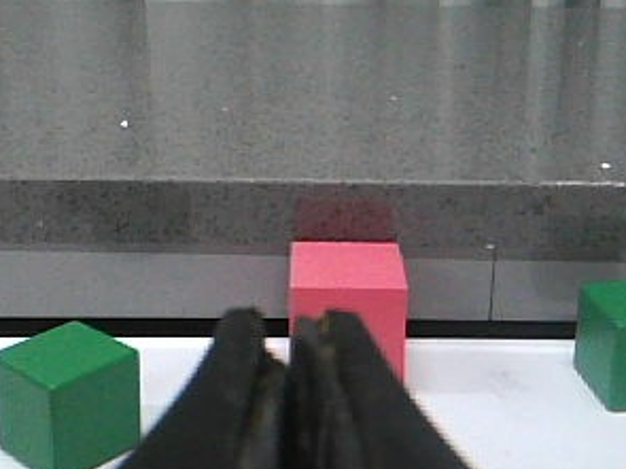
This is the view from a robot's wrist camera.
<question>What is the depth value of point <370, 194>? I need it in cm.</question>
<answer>approximately 57.1 centimetres</answer>
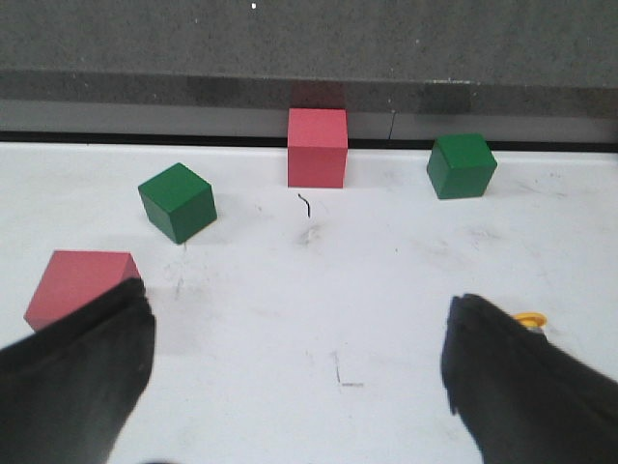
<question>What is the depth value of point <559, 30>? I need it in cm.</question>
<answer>approximately 55.5 centimetres</answer>
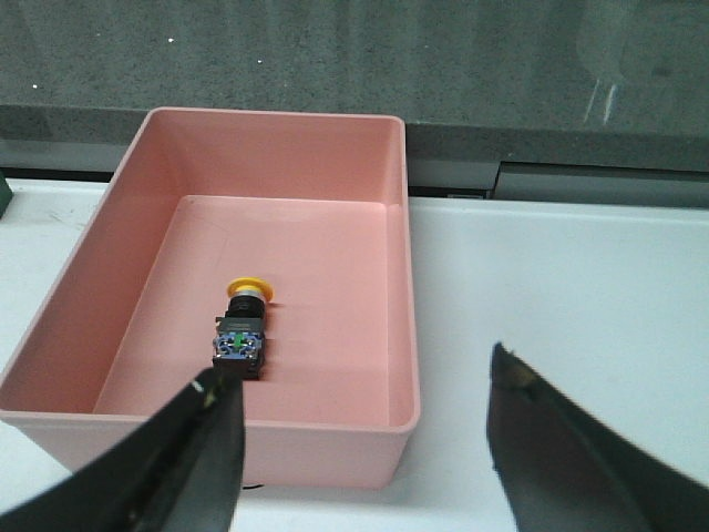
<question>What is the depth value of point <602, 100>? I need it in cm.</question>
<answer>approximately 56.5 centimetres</answer>
